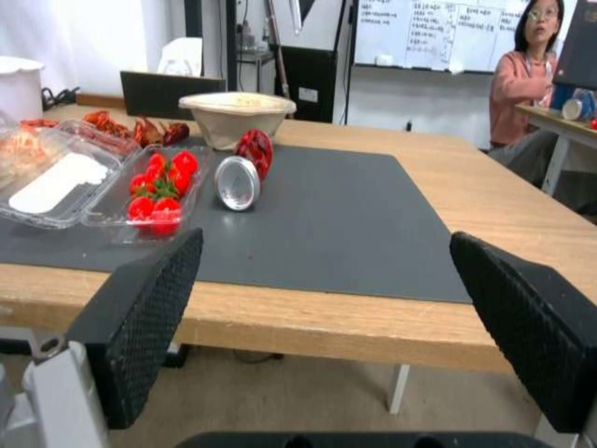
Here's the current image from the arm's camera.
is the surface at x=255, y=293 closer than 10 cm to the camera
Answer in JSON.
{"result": false}

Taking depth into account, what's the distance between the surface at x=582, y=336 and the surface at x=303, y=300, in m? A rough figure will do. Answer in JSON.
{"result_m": 0.19}

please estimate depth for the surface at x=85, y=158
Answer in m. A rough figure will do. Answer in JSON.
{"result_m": 0.38}

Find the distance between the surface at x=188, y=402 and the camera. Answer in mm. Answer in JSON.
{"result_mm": 1000}

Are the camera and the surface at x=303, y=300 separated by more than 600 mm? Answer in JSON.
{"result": false}

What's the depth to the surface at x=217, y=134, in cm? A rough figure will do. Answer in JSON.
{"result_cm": 52}

